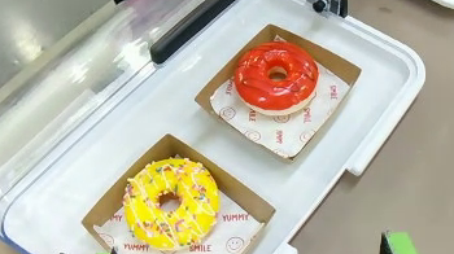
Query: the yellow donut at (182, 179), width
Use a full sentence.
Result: The real-world width of the yellow donut at (182, 179) is close to 91 millimeters.
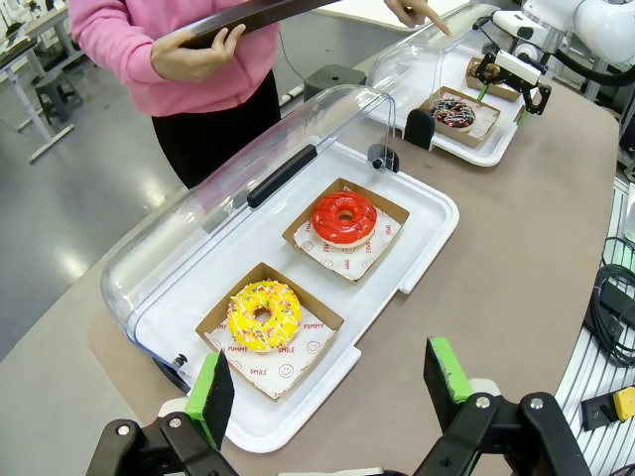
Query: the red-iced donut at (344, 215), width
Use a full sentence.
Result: The real-world width of the red-iced donut at (344, 215) is close to 87 millimeters.
